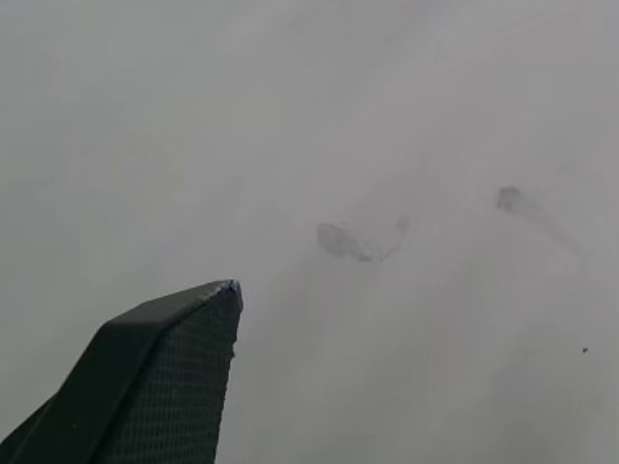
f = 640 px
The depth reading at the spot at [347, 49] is 22.1 centimeters.
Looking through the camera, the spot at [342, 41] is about 22.3 centimeters away.
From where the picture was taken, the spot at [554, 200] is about 18.6 centimeters away.
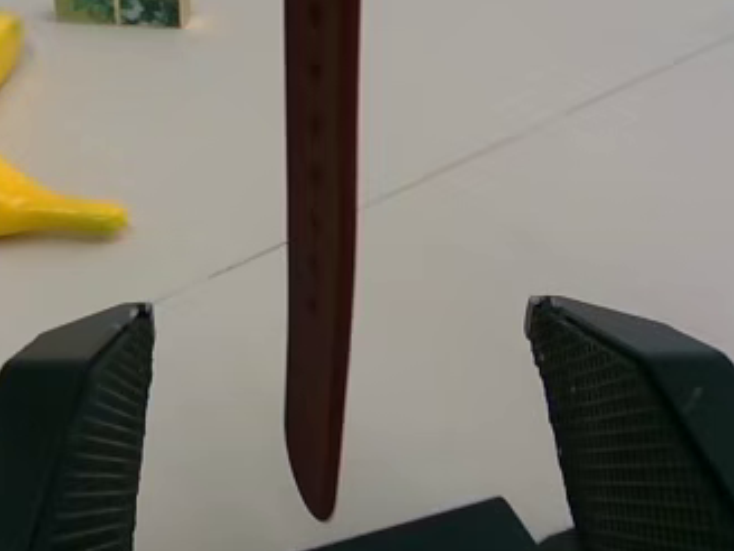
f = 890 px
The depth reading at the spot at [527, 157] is 35.9 centimeters.
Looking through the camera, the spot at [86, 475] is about 6.9 centimeters away.
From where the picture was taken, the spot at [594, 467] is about 8.8 centimeters away.
